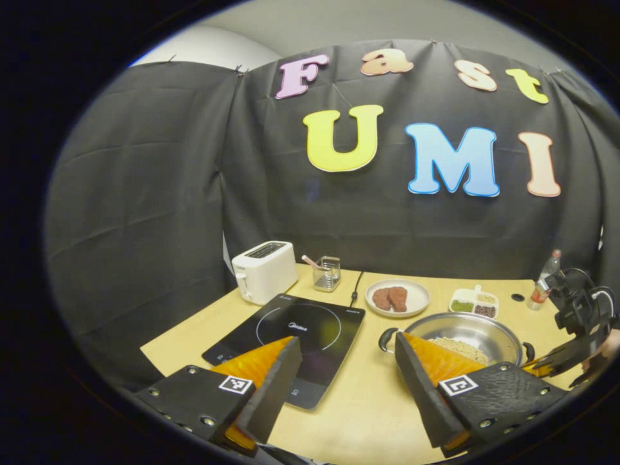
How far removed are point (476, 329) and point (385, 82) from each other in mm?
1053

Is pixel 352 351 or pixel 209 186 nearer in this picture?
pixel 352 351

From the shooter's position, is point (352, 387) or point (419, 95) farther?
point (419, 95)

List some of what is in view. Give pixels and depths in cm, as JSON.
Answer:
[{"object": "cooktop", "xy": [298, 332], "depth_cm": 43.5}, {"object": "pot", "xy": [492, 330], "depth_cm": 28.0}]

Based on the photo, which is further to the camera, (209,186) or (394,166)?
(209,186)

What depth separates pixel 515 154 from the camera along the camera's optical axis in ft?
1.447

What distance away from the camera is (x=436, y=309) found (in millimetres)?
495

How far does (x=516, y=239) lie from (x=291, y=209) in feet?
3.325

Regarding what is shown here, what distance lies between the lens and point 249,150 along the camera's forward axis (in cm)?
99.0

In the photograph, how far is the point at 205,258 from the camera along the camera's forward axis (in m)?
1.032

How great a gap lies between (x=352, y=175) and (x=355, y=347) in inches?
26.99

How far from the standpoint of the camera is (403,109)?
621 mm

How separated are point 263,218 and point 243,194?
195mm

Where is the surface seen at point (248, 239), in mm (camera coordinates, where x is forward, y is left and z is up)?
(1098, 337, -44)

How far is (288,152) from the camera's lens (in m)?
0.889

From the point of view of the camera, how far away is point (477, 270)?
2.055 ft

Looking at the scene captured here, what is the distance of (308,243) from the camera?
3.121 feet

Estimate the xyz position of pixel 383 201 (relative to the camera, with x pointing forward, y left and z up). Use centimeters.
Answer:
(75.9, -28.5, 13.9)
